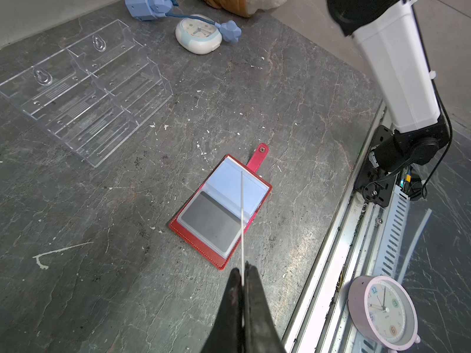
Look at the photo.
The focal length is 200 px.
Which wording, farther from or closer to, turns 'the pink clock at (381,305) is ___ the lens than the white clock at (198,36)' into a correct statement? closer to
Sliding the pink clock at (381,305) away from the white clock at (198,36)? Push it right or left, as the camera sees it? right
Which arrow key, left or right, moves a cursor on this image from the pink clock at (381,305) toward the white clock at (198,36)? left
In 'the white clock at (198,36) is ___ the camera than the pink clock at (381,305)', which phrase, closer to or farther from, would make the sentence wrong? closer to
